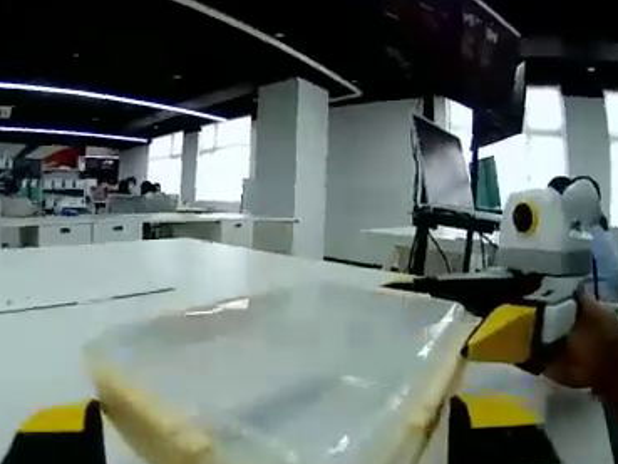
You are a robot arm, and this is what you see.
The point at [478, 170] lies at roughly 62.1 inches from the camera.
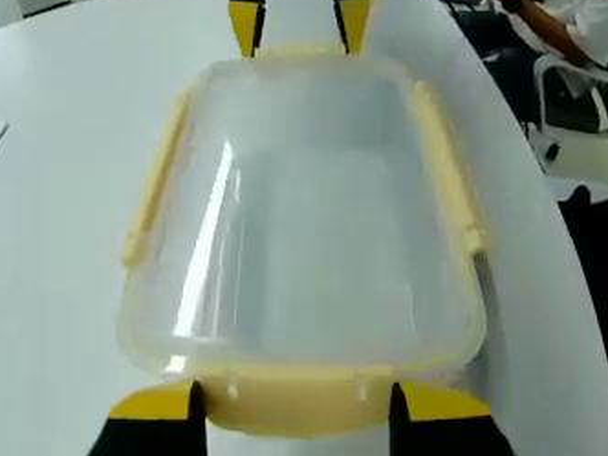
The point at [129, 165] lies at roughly 12.0 inches from the camera.
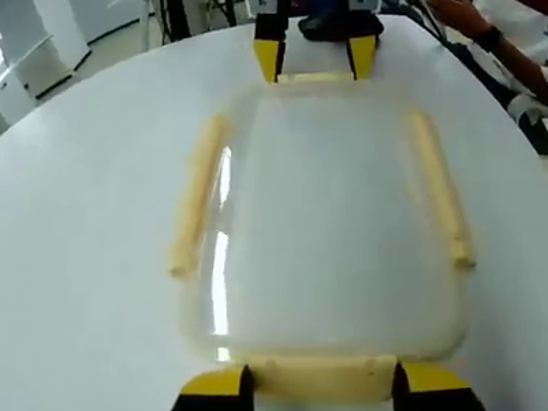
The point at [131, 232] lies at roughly 7.0 inches from the camera.
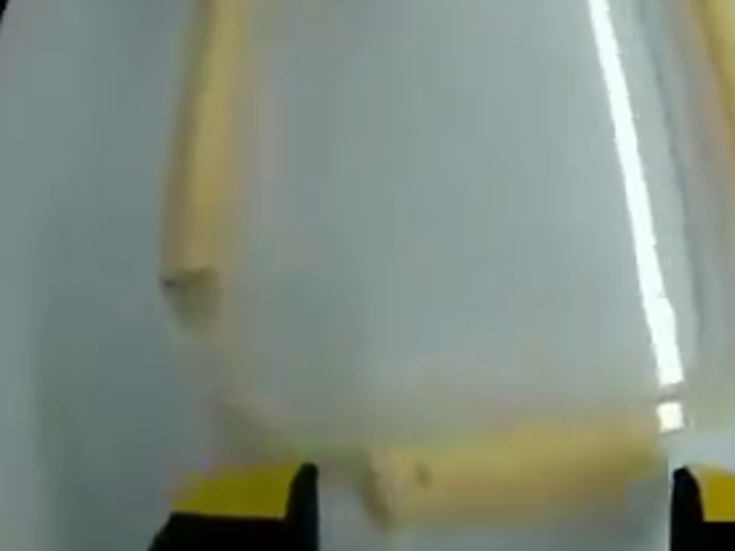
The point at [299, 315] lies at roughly 5.6 inches from the camera.
